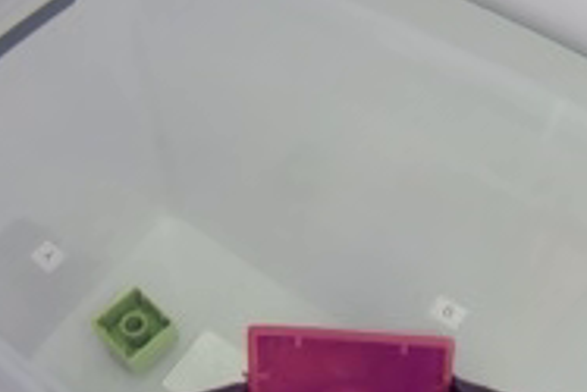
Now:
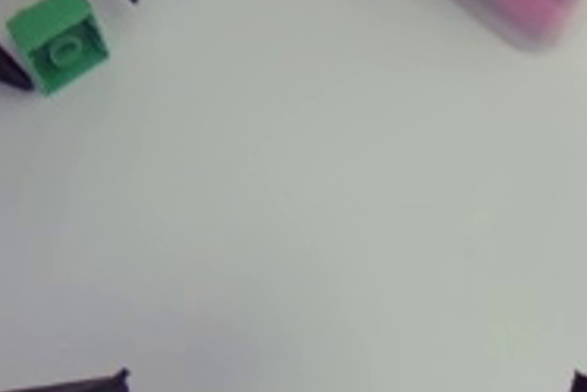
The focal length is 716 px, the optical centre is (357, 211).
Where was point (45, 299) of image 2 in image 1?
out of view
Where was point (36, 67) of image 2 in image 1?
out of view
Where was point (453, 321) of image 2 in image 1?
out of view
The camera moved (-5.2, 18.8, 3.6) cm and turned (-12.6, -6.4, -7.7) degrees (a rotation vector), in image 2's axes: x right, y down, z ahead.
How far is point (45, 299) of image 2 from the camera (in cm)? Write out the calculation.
In image 1: out of view, so can't triangulate
Depth ≈ 23.5 cm
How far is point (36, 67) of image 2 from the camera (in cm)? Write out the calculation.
In image 1: out of view, so can't triangulate
Depth ≈ 25.4 cm
